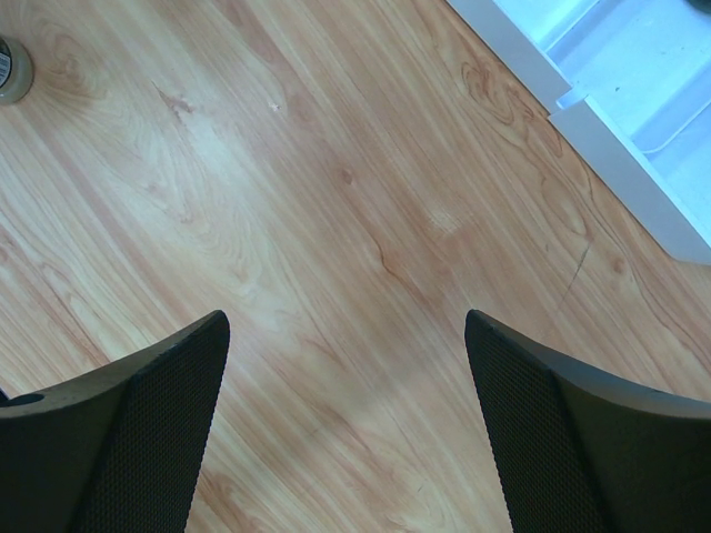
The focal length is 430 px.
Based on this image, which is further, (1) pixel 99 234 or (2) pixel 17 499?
(1) pixel 99 234

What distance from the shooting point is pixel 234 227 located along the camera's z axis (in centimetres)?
26.8

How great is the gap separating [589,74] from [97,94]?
0.975 ft

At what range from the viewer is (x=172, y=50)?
0.255 m

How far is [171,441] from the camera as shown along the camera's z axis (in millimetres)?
101

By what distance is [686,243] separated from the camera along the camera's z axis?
0.246 metres

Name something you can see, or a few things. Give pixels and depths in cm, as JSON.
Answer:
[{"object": "white divided plastic tray", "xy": [656, 67], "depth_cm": 25.6}]

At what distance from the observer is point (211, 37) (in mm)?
255

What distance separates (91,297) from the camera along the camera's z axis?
271 mm

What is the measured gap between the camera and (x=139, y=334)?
10.78 inches

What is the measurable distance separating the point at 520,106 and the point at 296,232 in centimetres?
15.8

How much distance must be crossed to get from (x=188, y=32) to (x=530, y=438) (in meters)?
0.275

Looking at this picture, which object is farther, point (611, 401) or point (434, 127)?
point (434, 127)

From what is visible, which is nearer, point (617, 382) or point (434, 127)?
point (617, 382)

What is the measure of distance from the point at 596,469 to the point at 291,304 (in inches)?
8.52

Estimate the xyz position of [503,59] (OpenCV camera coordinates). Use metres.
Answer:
(0.091, -0.122, 0.253)

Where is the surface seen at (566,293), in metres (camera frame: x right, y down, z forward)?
(0.139, 0.019, 0.275)

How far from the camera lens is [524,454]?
0.332 feet
